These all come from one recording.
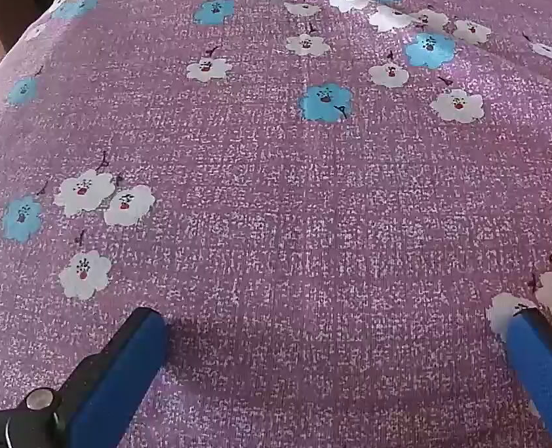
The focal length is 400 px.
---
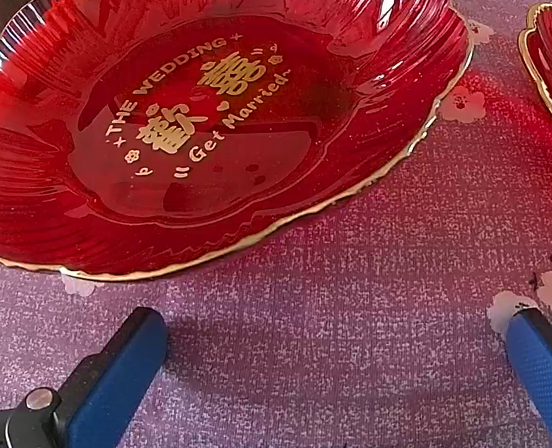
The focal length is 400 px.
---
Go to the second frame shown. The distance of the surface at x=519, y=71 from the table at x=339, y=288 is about 134 mm.
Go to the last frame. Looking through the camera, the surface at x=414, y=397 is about 99 mm away.
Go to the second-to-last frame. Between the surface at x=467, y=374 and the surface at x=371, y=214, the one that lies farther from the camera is the surface at x=371, y=214.
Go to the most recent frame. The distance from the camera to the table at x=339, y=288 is 119 mm.
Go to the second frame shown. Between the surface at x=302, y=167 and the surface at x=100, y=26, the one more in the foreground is the surface at x=302, y=167.
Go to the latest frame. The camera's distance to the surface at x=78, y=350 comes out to 117 mm.
